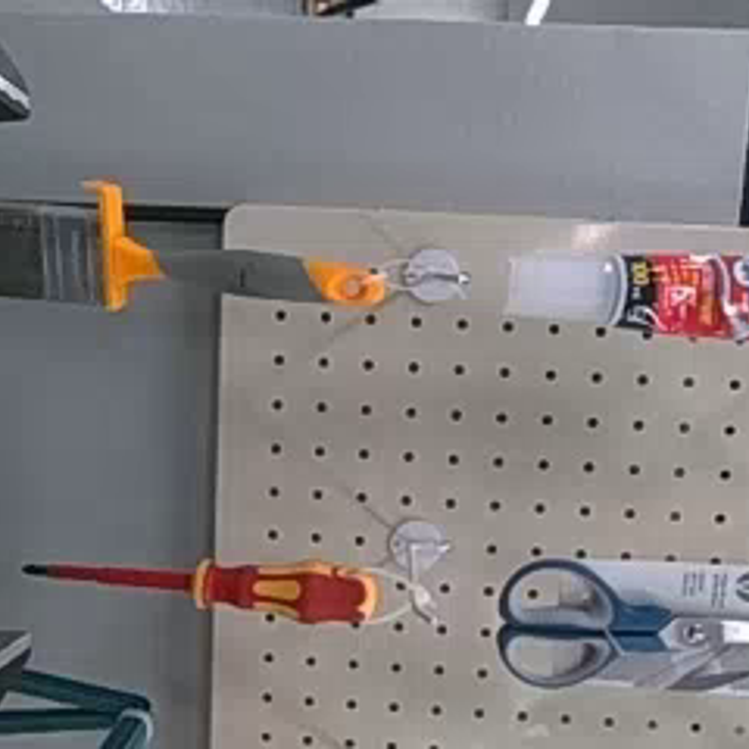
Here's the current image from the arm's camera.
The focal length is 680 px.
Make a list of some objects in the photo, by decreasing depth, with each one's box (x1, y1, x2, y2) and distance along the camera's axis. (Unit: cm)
- clear plastic hook: [387, 521, 449, 624], 44.2 cm
- clear plastic hook: [378, 247, 471, 303], 42.1 cm
- red screwdriver: [22, 559, 378, 624], 36.1 cm

